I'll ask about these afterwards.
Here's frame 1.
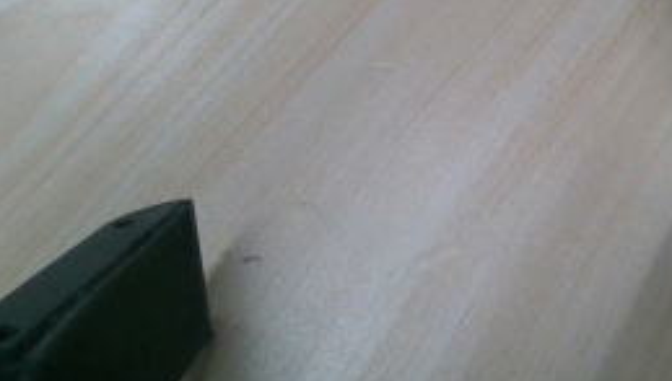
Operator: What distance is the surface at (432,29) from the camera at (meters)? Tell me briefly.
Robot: Its depth is about 0.128 metres.
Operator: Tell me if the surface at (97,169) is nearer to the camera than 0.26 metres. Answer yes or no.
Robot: Yes.
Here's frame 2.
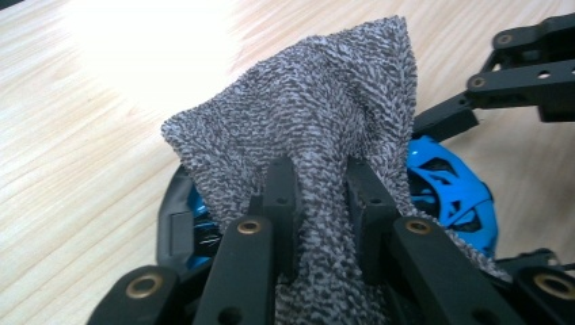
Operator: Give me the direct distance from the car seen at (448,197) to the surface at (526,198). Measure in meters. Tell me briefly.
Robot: Estimated: 0.061 metres.
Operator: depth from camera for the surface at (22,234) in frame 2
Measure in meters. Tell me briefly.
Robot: 0.151 metres, roughly.
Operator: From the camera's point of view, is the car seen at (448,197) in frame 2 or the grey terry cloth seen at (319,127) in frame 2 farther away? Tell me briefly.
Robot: The car, it's more distant.
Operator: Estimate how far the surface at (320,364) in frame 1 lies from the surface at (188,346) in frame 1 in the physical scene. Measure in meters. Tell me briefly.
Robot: approx 0.025 metres
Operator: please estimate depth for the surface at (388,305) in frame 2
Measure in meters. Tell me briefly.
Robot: Around 0.069 metres.
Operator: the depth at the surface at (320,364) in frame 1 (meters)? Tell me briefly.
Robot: Close to 0.099 metres.
